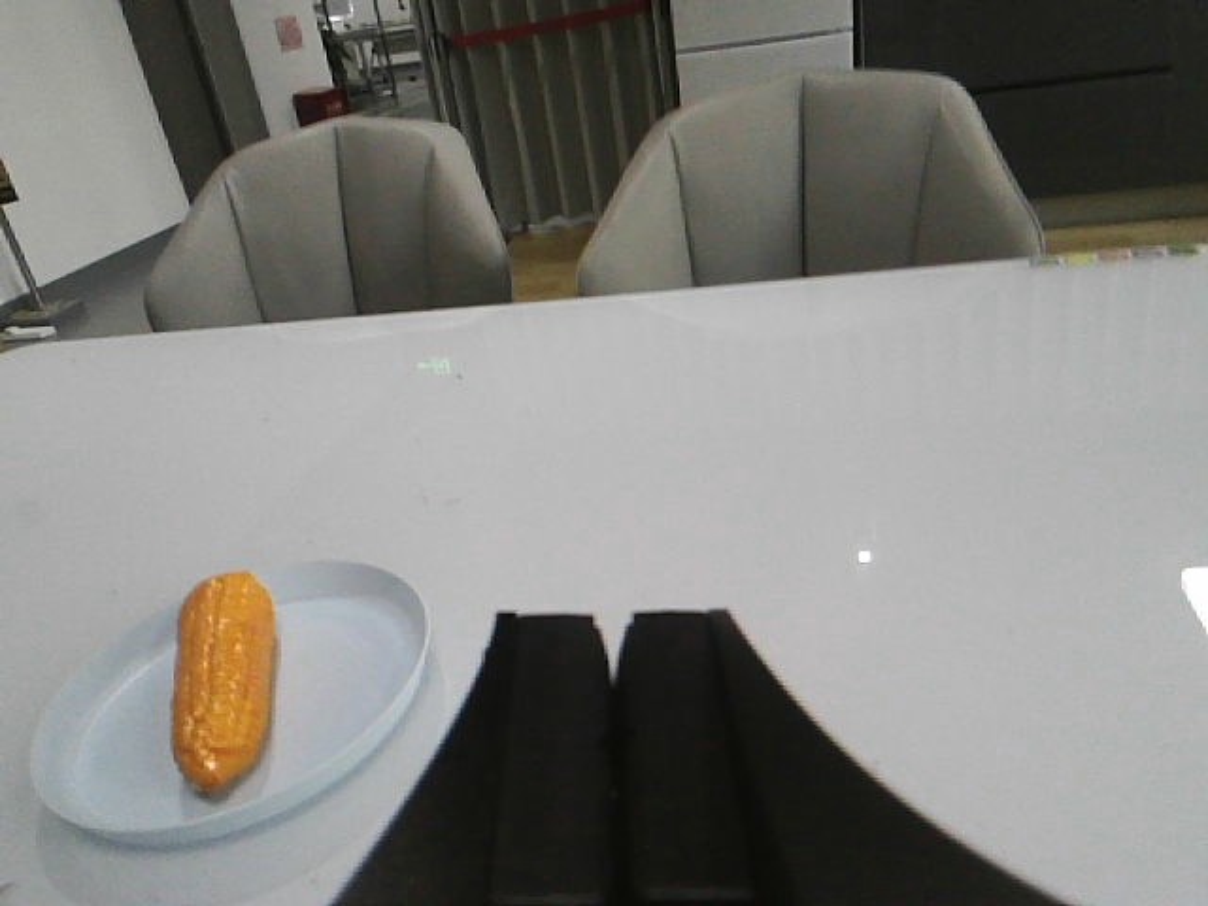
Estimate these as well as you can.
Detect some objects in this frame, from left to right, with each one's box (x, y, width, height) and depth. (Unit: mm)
1. light blue plate: [32, 562, 396, 284]; 488 mm
2. beige chair: [145, 117, 367, 213]; 1269 mm
3. orange corn cob: [172, 572, 104, 221]; 412 mm
4. beige chair: [578, 70, 464, 224]; 1031 mm

